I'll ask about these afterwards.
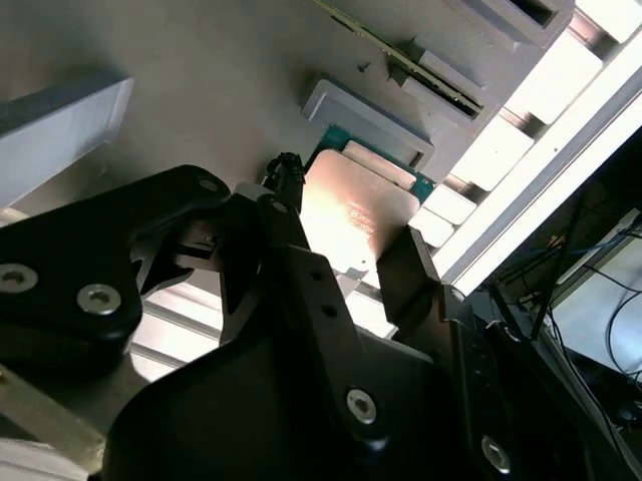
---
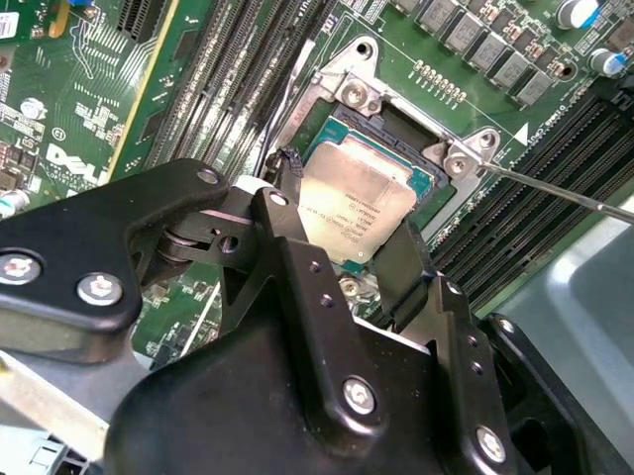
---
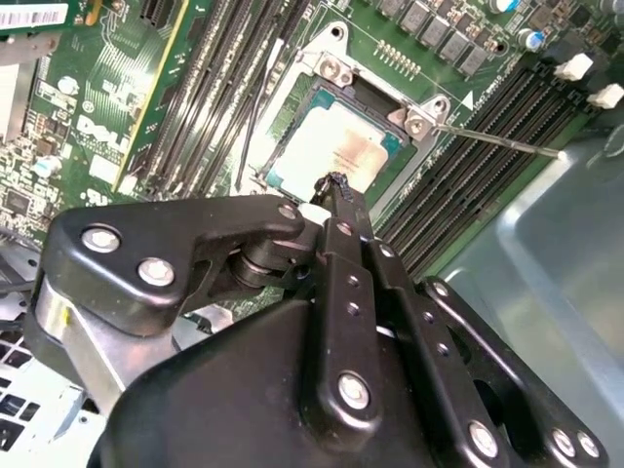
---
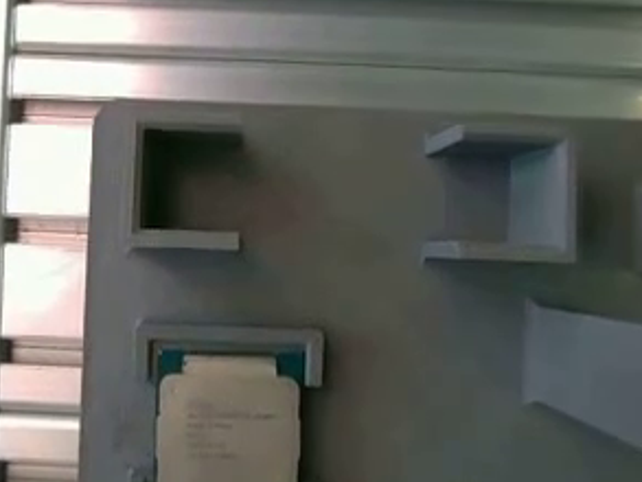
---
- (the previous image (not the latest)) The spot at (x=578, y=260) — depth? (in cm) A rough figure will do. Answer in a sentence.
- The image puts the spot at (x=578, y=260) at a depth of 15 centimeters.
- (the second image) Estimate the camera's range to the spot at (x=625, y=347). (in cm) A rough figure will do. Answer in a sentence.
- Measured from the camera, the spot at (x=625, y=347) is 13 centimeters away.
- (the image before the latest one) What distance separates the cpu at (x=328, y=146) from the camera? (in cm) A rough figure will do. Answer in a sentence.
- Measured from the camera, the cpu at (x=328, y=146) is 18 centimeters away.
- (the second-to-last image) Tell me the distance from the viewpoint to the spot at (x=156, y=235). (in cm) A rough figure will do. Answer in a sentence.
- The spot at (x=156, y=235) has a depth from the camera of 8 centimeters.
